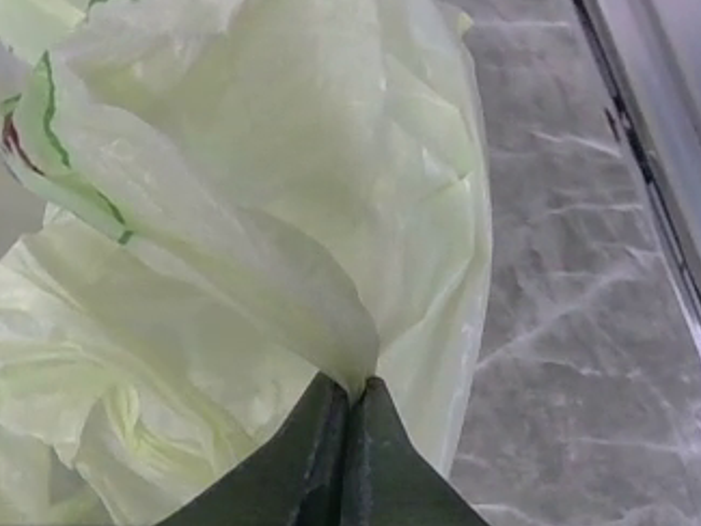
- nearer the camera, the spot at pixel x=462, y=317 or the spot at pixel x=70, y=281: spot at pixel x=70, y=281
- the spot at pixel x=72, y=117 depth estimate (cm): 13.8
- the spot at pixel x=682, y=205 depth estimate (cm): 29.8
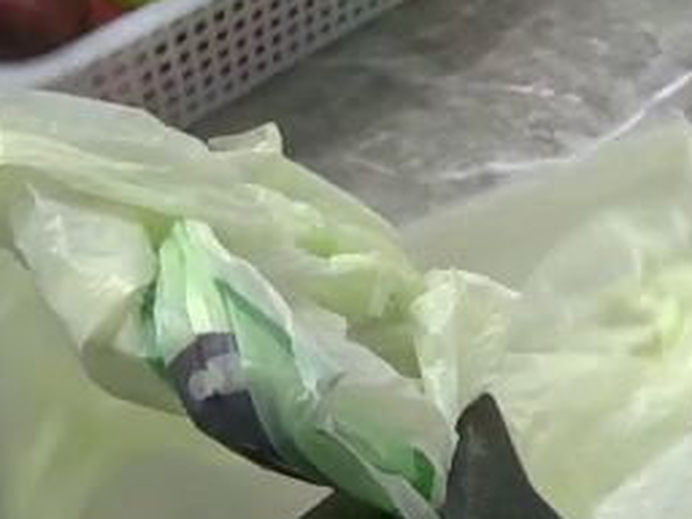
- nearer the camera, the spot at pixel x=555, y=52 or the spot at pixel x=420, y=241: spot at pixel x=420, y=241
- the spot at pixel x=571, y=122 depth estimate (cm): 53.7
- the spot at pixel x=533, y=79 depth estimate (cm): 56.0
